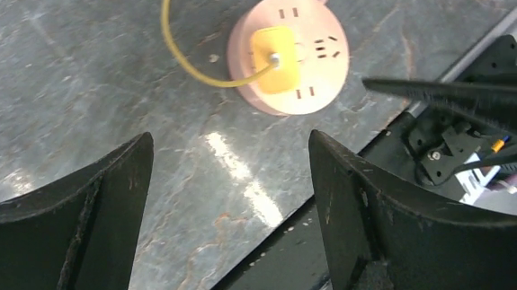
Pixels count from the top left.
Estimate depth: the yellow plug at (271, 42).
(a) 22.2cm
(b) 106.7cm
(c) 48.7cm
a
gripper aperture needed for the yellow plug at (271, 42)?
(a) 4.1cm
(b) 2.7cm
b
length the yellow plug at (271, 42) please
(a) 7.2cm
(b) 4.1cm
b
